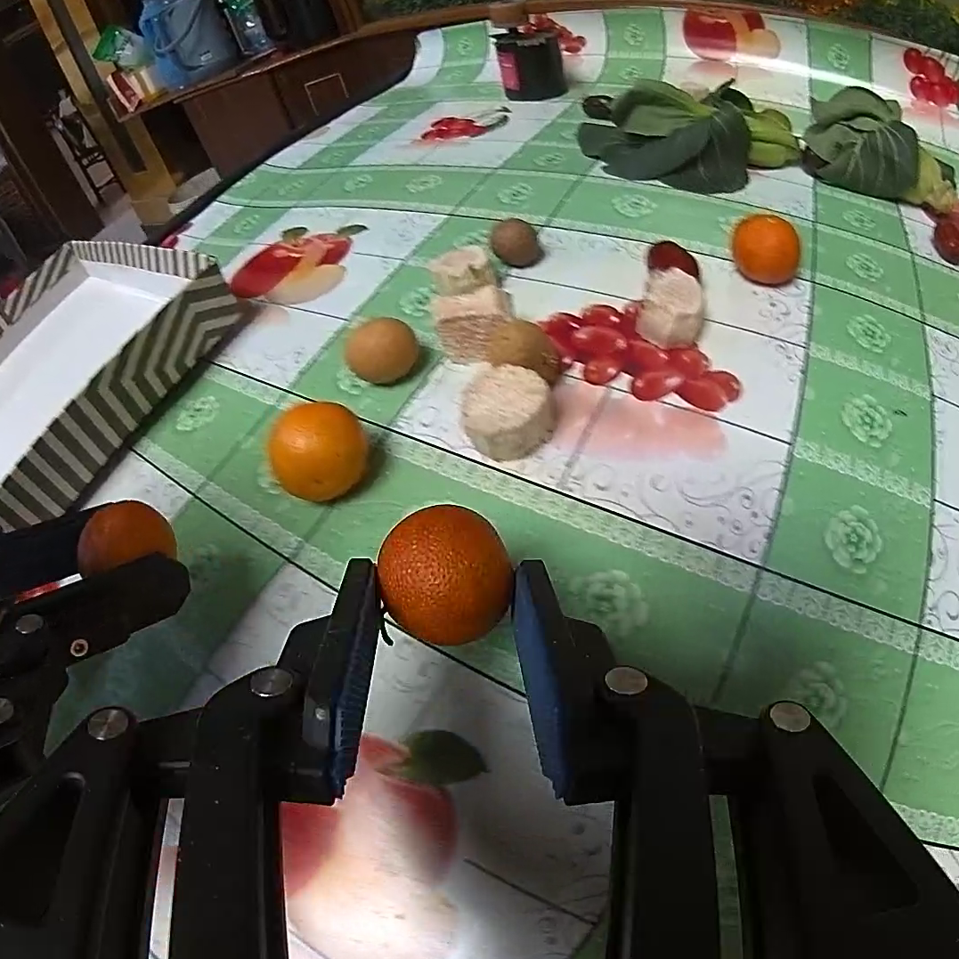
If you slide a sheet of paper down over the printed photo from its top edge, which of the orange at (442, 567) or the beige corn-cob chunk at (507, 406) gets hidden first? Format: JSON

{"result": "the beige corn-cob chunk"}

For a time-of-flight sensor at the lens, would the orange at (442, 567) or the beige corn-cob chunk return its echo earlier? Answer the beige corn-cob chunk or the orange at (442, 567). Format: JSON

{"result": "the orange"}

